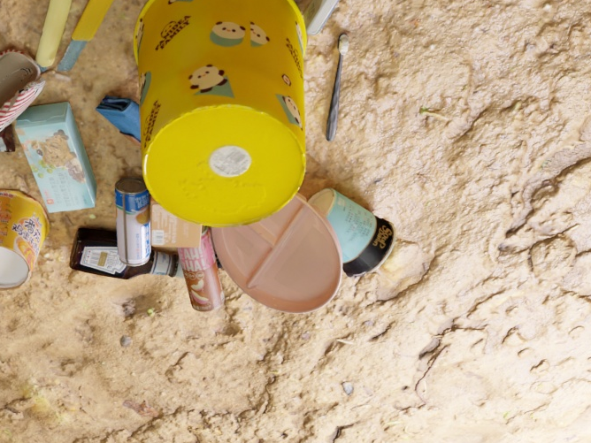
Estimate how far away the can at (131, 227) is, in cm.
125.8
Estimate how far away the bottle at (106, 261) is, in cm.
134.6
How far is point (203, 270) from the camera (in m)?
1.29
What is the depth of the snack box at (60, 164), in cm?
119.1
